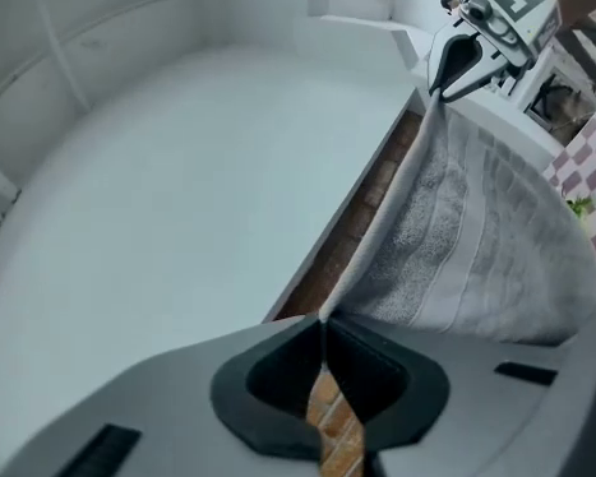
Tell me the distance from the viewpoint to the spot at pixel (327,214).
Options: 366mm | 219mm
366mm

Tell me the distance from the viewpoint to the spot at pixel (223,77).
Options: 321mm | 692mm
692mm

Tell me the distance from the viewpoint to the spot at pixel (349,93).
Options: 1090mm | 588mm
588mm

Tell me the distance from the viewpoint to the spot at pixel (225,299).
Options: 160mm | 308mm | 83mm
308mm

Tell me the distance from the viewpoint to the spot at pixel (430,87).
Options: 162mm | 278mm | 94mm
162mm

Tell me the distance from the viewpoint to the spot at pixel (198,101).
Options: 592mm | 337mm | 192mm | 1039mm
592mm

